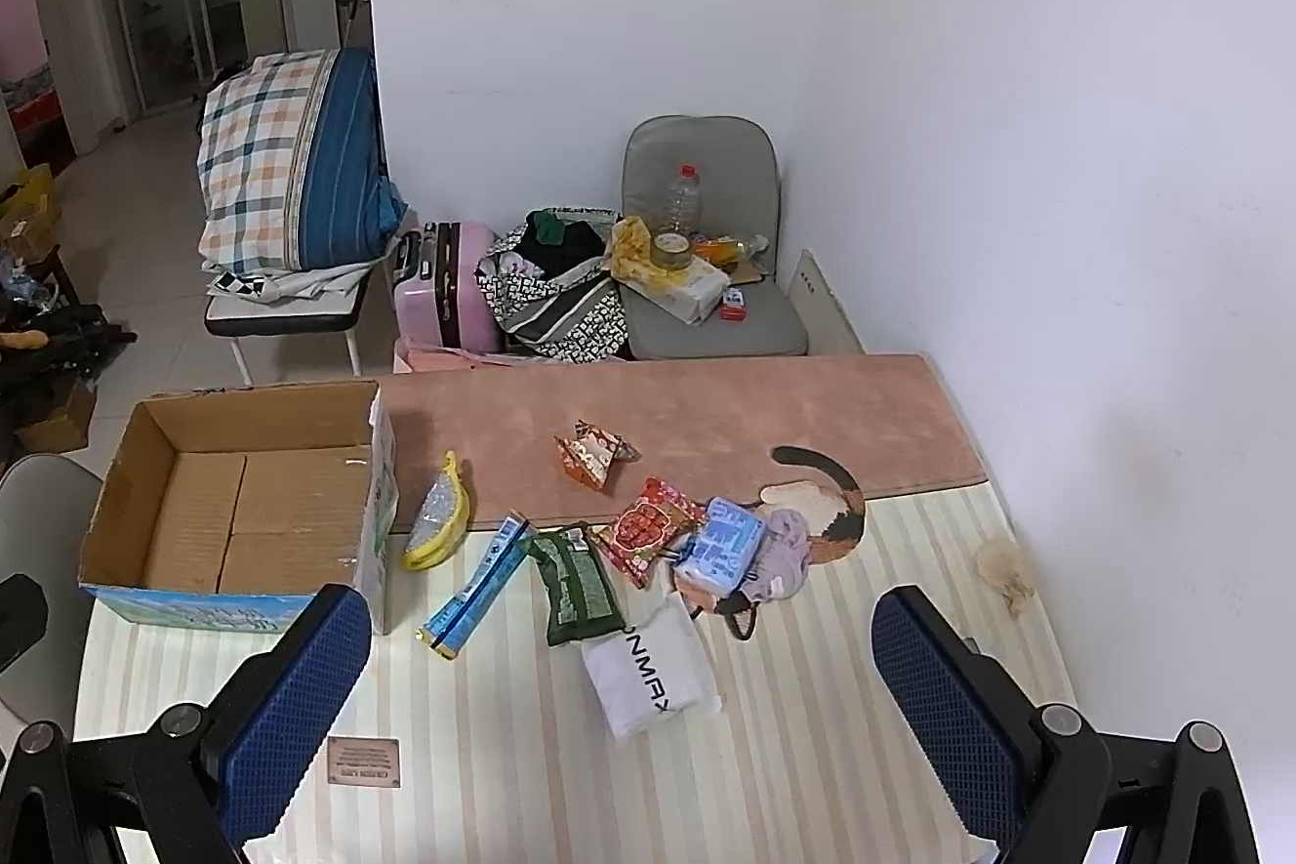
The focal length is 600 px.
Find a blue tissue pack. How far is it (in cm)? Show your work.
Pixel: (723, 546)
Edges: (700, 589), (743, 507)
Span in the image = sqrt((743 - 700)**2 + (589 - 507)**2) = 93 px
Physical span ~ 10.4 cm
Distance = focal length * physical span / span in the image = 600 * 10.4 / 93 = 67.1 cm
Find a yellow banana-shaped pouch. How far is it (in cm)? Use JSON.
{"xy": [437, 514], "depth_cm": 63.8}
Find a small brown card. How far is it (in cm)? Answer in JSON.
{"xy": [363, 760], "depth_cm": 49.0}
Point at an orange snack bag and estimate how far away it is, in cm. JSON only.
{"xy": [590, 450], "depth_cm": 69.2}
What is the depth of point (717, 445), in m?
0.778
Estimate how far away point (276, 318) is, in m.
1.276
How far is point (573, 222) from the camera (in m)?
1.491
